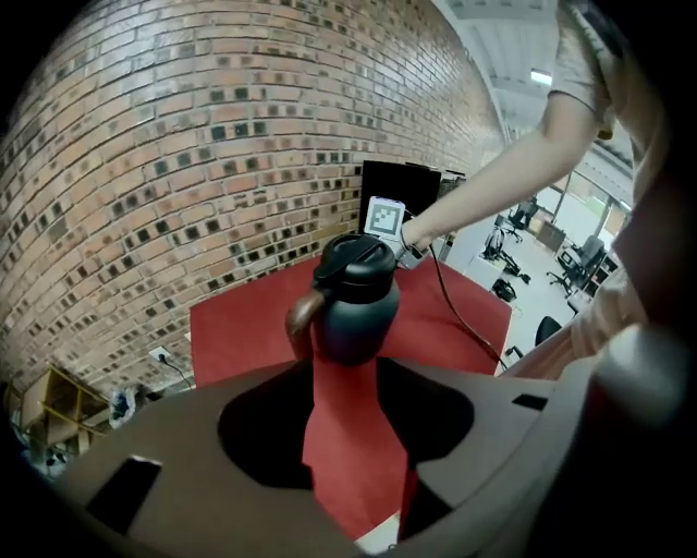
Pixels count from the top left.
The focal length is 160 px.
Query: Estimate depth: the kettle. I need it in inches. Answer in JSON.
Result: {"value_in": 7.4}
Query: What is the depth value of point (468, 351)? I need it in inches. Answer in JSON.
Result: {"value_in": 11.8}
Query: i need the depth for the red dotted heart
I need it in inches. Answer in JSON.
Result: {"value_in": null}
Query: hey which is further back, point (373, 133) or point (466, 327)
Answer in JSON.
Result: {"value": "point (373, 133)"}
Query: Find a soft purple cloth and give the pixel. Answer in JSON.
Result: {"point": null}
